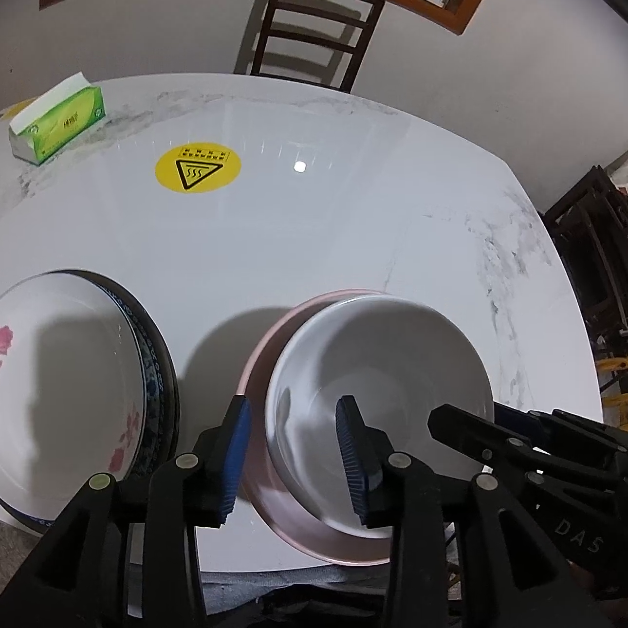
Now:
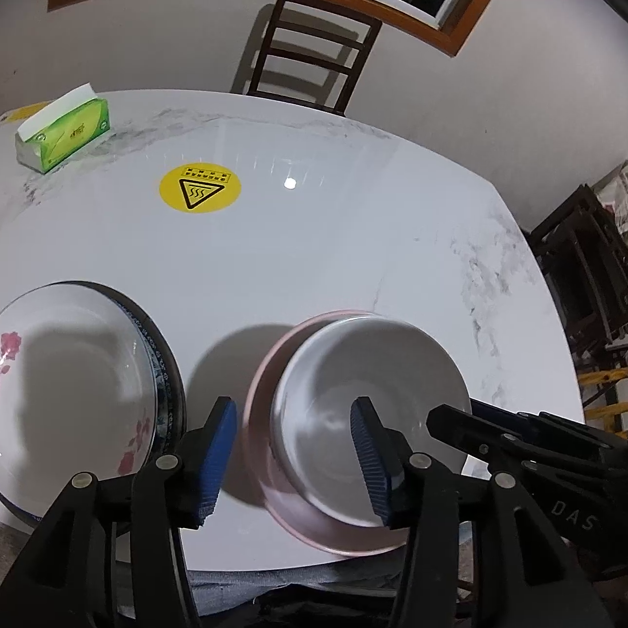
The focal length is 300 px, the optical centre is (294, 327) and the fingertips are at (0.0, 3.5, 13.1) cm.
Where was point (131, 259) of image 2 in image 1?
[124, 244]
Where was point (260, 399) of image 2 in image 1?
[254, 389]
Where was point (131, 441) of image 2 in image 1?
[122, 436]
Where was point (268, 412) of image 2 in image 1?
[263, 403]
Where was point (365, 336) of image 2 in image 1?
[373, 318]
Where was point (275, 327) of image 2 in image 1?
[274, 310]
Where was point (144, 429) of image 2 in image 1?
[134, 423]
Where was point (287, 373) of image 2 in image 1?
[283, 360]
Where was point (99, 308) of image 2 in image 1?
[88, 297]
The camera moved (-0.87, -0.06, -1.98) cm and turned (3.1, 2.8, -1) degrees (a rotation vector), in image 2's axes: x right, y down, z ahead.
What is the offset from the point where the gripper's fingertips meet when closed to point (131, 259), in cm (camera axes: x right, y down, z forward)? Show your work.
Match in image 1: (124, 244)
Lens distortion: too large to triangulate
Depth ~ 24.8 cm
Right of the camera ~ -15.5 cm
Down from the camera ~ -6.4 cm
From the fingertips = (right, down, depth) - fingertips = (-15.5, -6.4, 24.8) - (0.0, 3.5, 13.1) = (-15.5, -9.9, 11.7) cm
Between the fingers? no
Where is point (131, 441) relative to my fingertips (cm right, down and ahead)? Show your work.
Match in image 1: (122, 436)
Lens distortion: too large to triangulate
Depth ~ 16.8 cm
Right of the camera ~ -10.9 cm
Down from the camera ~ 7.6 cm
From the fingertips = (right, down, depth) - fingertips = (-10.9, 7.6, 16.8) - (0.0, 3.5, 13.1) = (-10.9, 4.1, 3.7) cm
Between the fingers? no
